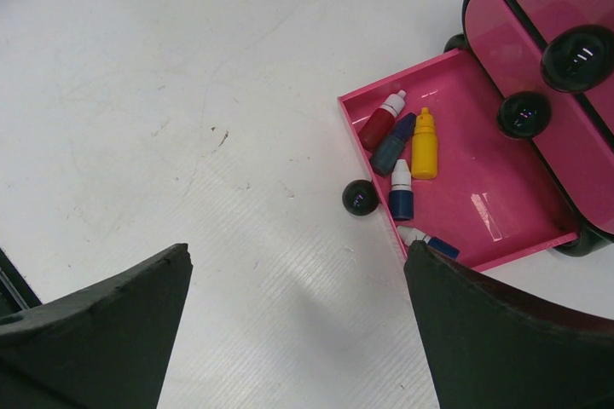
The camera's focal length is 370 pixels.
1. In a horizontally mirrored copy of this shot, the round black knob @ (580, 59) sits on which side of the ribbed white cap @ (394, 104), left or right?
left
2. Trimming the picture from its left side, which would disappear sooner: the round black knob or the ribbed white cap @ (394, 104)?
the ribbed white cap
3. To push the shallow glossy pink plastic drawer @ (492, 208) off the nearer of the photo's left and right edges, which side of it do I poke, right or left?
left
4. Suppose the round black knob were placed in the ribbed white cap @ (394, 104)'s spot. Would it appear larger in the camera image than it does now?
no
5. A robot reported the round black knob as the less distant object compared with the ribbed white cap @ (394, 104). Was that report accurate?
yes
6. Measuring x from the photo's centre, increasing to the left, is the shallow glossy pink plastic drawer @ (492, 208)'s horizontal error negative or positive?
negative
